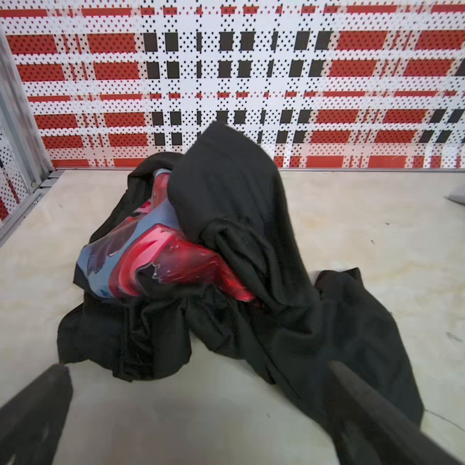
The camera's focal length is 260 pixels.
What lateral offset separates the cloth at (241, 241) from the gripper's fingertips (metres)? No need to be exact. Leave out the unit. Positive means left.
-0.03
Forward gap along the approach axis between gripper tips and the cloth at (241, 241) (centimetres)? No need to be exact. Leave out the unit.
7
